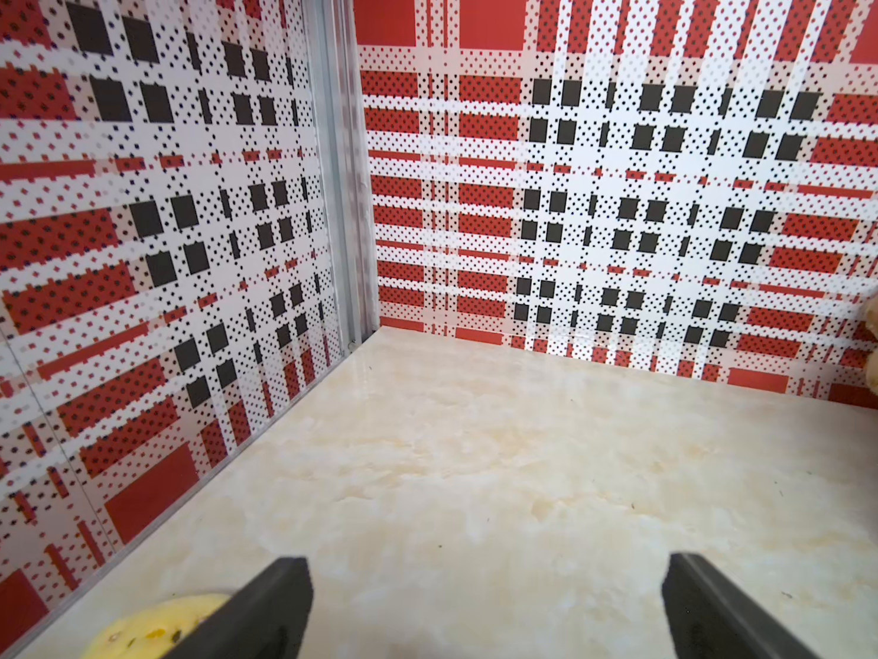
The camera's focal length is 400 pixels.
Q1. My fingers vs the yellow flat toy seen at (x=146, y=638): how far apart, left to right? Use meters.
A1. 0.158 meters left.

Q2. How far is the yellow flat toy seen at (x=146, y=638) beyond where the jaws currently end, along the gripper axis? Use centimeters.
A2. 4.7 centimeters.

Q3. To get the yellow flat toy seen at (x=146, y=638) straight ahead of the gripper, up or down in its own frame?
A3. Down.

